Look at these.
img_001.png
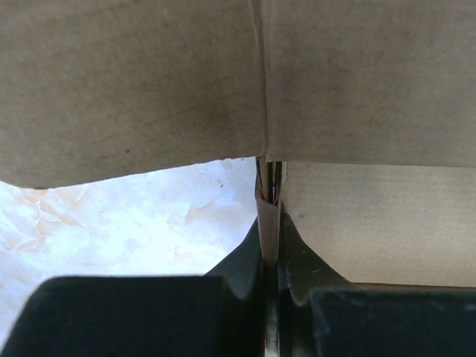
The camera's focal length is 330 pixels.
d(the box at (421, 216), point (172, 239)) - 12 centimeters
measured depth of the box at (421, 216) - 14 centimeters
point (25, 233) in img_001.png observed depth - 20 centimeters
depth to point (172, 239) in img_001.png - 18 centimeters
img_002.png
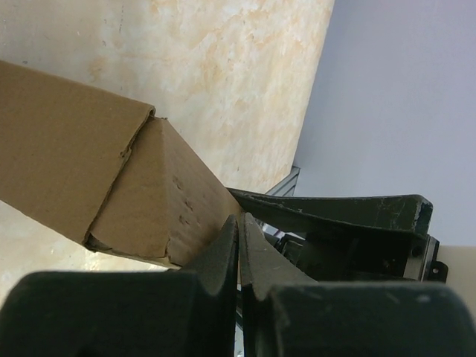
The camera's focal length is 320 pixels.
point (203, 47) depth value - 28 centimeters
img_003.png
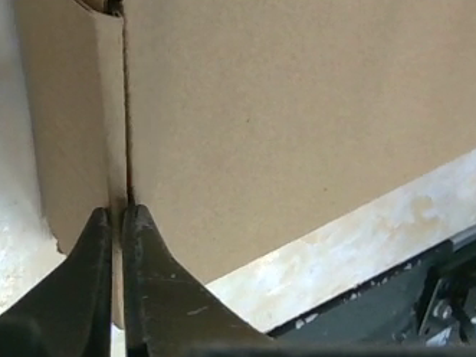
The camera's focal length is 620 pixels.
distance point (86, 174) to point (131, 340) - 8 centimeters
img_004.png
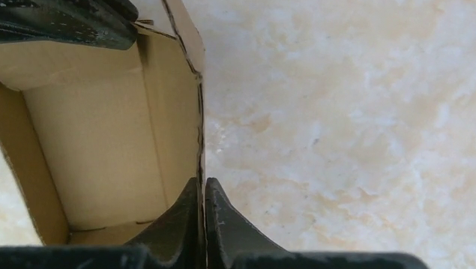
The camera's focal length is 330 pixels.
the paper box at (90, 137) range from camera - 25 centimeters
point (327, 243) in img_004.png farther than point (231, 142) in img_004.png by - 5 centimeters
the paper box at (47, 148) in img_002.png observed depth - 11 centimeters
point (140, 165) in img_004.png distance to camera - 27 centimeters
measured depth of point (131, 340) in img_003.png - 7 centimeters
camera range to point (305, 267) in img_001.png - 9 centimeters
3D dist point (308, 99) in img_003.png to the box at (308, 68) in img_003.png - 1 centimeter
